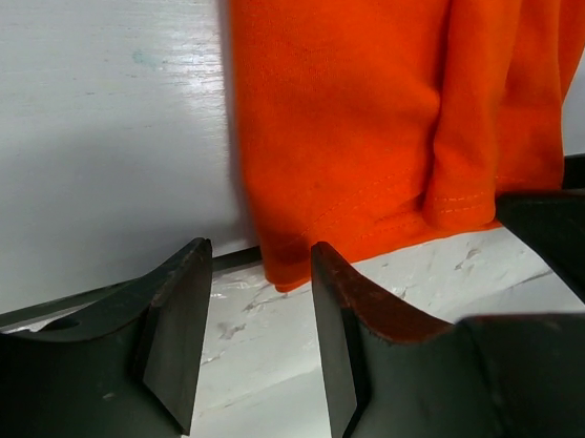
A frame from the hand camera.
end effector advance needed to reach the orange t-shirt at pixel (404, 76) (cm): 4
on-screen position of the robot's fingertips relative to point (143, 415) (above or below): above
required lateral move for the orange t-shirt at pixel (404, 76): right
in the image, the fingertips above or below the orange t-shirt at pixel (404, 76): below
